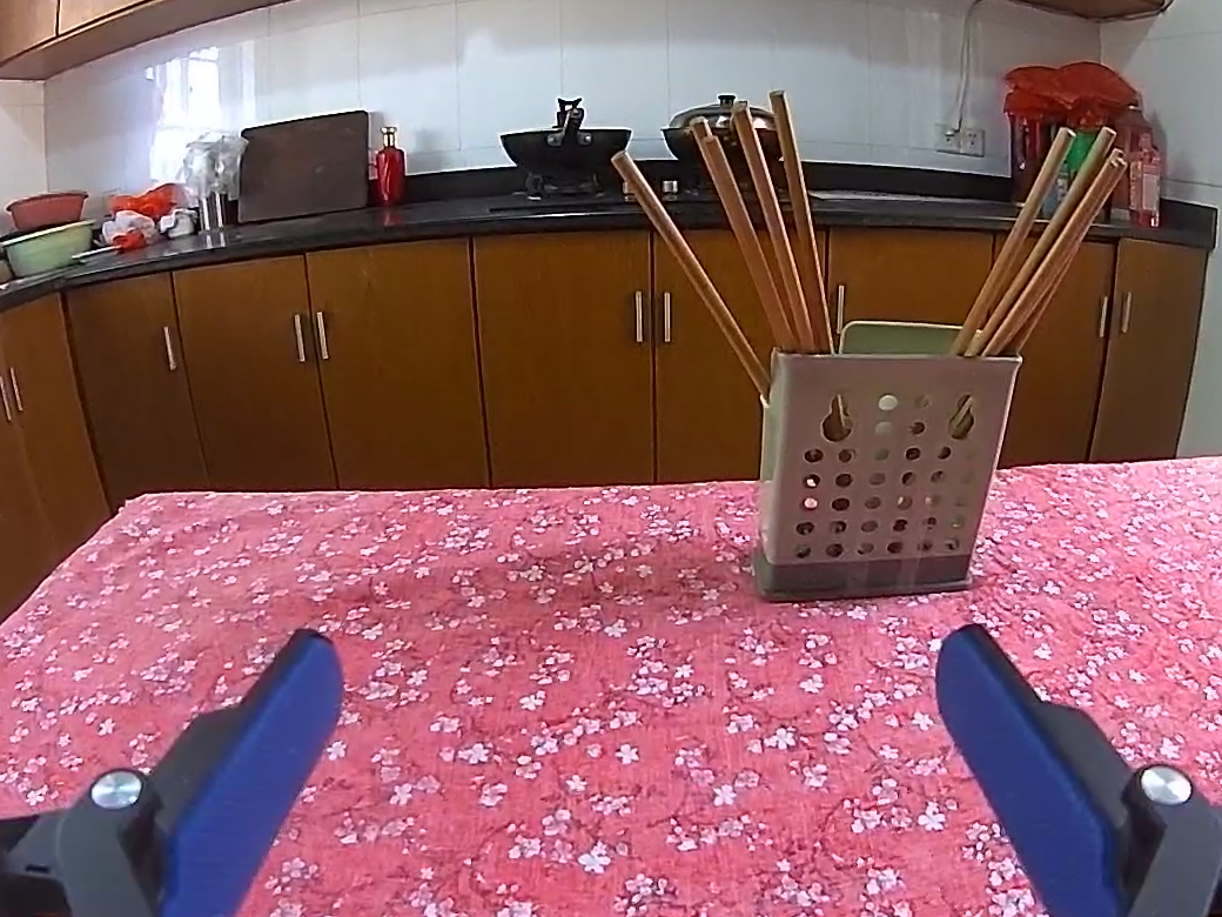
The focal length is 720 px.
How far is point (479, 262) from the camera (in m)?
1.487
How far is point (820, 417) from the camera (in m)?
0.355
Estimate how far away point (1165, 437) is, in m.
1.723
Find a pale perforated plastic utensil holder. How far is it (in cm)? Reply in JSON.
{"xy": [878, 510], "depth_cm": 37.9}
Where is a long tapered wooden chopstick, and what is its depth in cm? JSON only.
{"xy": [786, 341], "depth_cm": 34.3}
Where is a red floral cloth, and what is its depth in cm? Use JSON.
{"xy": [643, 876], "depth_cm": 22.8}
